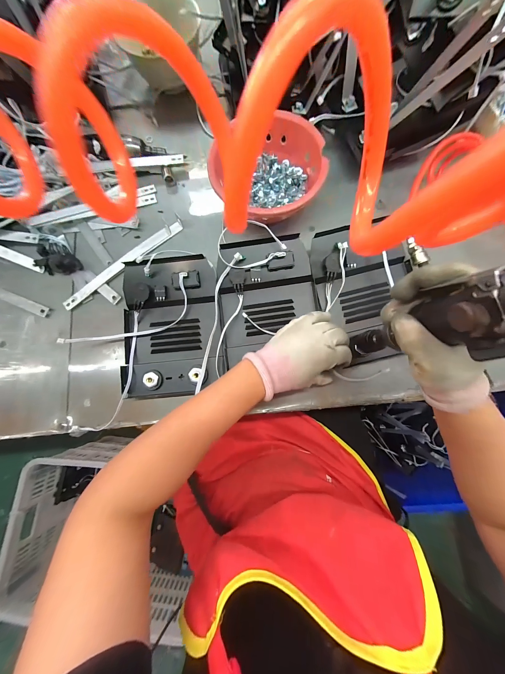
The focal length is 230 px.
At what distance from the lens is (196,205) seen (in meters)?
0.437

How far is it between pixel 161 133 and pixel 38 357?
0.487 m

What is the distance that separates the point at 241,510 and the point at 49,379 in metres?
0.389

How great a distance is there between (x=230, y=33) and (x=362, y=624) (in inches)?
29.34

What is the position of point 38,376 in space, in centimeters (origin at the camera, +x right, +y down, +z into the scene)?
(-36.0, 6.7, 38.9)

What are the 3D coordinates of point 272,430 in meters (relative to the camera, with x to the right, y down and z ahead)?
(0.042, 0.195, 0.485)

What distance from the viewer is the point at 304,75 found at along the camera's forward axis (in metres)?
0.399

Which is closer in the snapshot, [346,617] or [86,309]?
[346,617]

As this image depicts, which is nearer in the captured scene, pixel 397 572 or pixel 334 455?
pixel 397 572

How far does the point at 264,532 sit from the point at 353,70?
662 millimetres

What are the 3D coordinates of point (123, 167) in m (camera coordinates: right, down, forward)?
(-0.065, -0.085, 0.116)

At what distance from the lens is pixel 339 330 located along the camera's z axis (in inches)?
12.19

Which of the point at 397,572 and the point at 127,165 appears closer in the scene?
the point at 127,165

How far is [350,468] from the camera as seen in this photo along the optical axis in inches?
16.13

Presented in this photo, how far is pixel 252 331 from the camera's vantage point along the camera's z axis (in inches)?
14.72

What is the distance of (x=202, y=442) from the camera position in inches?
10.42

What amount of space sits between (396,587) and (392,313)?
23.5 centimetres

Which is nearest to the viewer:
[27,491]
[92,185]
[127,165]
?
[92,185]

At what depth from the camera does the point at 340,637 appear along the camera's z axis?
0.558 feet

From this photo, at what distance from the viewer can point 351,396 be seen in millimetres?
353

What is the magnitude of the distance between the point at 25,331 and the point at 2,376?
0.298 ft

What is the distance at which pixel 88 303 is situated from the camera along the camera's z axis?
394 millimetres

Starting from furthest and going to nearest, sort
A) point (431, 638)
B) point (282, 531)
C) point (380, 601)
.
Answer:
point (282, 531) → point (380, 601) → point (431, 638)
